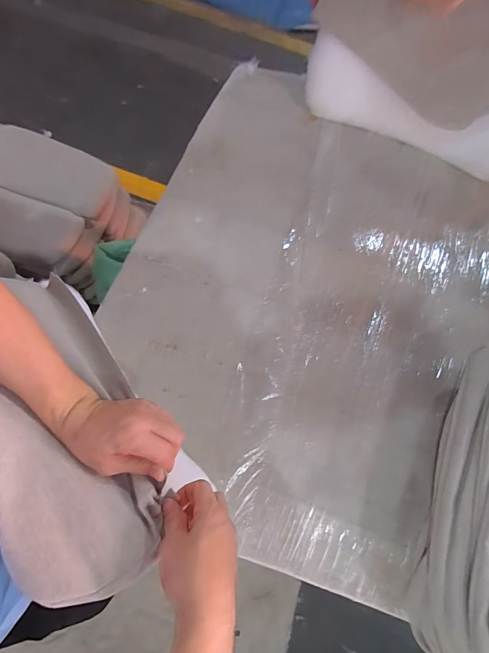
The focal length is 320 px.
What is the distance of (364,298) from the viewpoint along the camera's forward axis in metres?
0.624

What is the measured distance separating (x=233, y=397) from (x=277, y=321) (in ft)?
0.533

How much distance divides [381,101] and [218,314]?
1.770ft

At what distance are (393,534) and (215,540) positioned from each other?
32.7cm

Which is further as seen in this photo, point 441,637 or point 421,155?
point 421,155

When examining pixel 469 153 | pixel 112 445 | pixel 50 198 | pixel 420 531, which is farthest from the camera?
pixel 50 198

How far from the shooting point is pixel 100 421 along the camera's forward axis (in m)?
0.342

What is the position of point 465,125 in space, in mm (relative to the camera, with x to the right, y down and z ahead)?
(423, -370, 663)

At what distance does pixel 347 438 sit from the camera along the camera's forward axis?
0.515 meters

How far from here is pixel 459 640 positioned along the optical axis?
13.21 inches

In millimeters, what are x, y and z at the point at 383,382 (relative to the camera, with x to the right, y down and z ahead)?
(247, 107, 561)

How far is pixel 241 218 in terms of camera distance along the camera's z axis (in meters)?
0.666

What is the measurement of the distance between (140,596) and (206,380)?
985 millimetres

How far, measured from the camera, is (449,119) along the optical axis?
0.669 m

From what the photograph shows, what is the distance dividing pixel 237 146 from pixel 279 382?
1.704 ft

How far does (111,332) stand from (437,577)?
0.606 m

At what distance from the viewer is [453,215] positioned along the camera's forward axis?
0.712 metres

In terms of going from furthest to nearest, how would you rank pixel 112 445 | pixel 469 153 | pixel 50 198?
pixel 50 198, pixel 469 153, pixel 112 445

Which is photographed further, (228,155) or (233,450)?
(228,155)

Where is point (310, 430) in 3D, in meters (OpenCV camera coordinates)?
(0.112, 0.179, 0.521)

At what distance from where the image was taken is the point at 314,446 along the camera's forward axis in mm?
510

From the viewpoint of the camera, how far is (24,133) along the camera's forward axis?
3.927 feet
